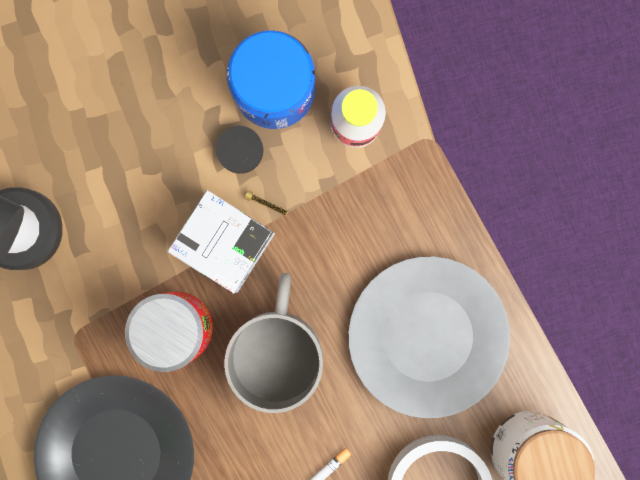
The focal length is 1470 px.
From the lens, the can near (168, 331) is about 1.2 metres away.
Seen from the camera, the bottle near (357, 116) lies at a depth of 1.2 metres.
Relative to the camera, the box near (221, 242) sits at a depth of 1.3 metres.
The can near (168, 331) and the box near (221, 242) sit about 0.1 metres from each other.
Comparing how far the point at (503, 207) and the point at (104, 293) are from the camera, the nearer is the point at (104, 293).
